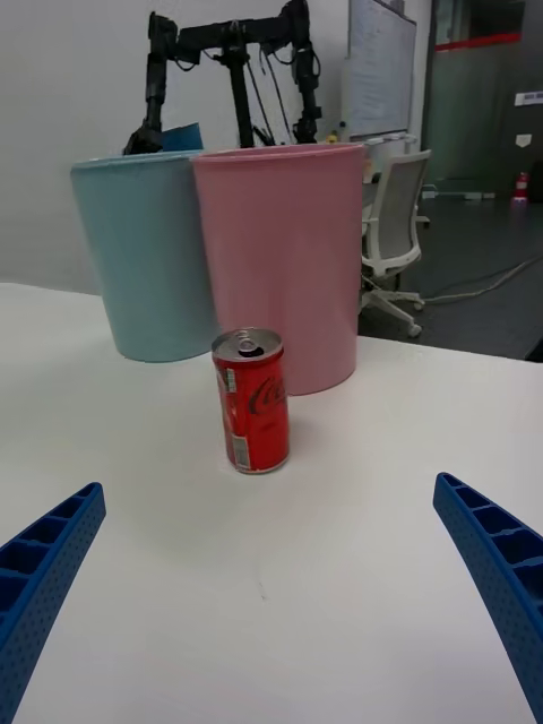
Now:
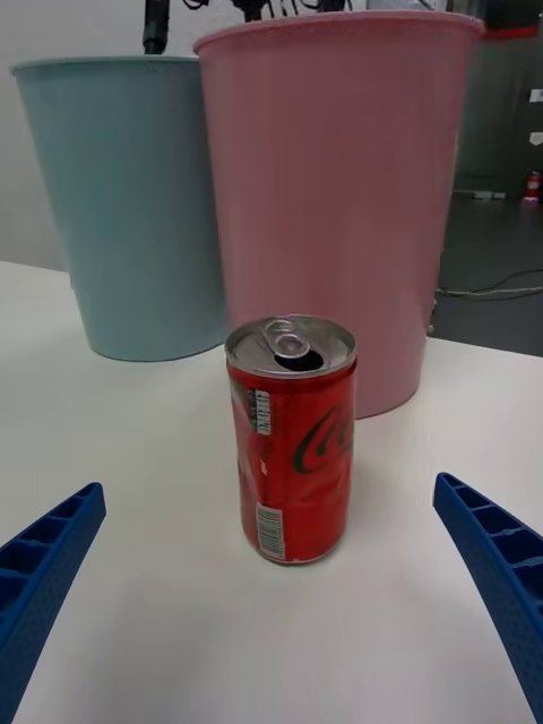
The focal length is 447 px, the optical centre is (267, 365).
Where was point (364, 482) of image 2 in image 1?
[305, 431]
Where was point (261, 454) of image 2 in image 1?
[232, 404]
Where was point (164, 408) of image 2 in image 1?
[175, 392]
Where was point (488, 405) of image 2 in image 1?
[398, 383]
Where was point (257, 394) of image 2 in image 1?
[228, 370]
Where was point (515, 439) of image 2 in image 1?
[409, 403]
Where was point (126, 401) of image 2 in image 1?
[148, 387]
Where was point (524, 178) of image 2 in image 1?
[513, 178]
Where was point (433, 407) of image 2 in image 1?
[360, 385]
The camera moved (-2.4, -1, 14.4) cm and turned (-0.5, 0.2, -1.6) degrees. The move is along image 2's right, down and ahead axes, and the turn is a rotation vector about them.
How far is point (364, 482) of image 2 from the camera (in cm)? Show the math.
Same point in image 1: (305, 431)
Lens distortion: small
Without the rotation = (305, 431) rotated by (0.5, -0.2, 1.6) degrees = (302, 428)
Disparity in x = 302 − 364 = -62 px
Pixels from centre = 302 − 267 = 35 px
Depth = (focal length × move right − pixels from centre × move ahead) / disparity = (447 × (-2.4) − 35 × 14.4) / (-62) = (-1072.8 − 504) / (-62) = -1576.8 / (-62) = 25.4 cm
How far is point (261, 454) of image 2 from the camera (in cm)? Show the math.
Same point in image 1: (232, 404)
Lens distortion: small
Without the rotation = (232, 404) rotated by (0.5, -0.2, 1.6) degrees = (229, 399)
Disparity in y = 399 − 454 = -55 px
Pixels from centre = 399 − 365 = 34 px
Depth = (focal length × move down − pixels from centre × move ahead) / disparity = (447 × (-1) − 34 × 14.4) / (-55) = (-447 − 489.6) / (-55) = -936.6 / (-55) = 17.0 cm
